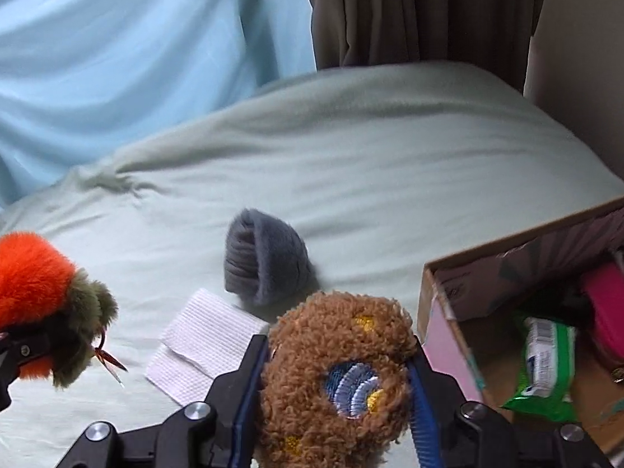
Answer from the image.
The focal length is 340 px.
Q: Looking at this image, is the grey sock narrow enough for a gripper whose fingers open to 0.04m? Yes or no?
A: no
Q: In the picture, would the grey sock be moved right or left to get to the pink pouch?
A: right
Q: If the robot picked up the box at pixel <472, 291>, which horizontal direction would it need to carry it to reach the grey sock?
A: left
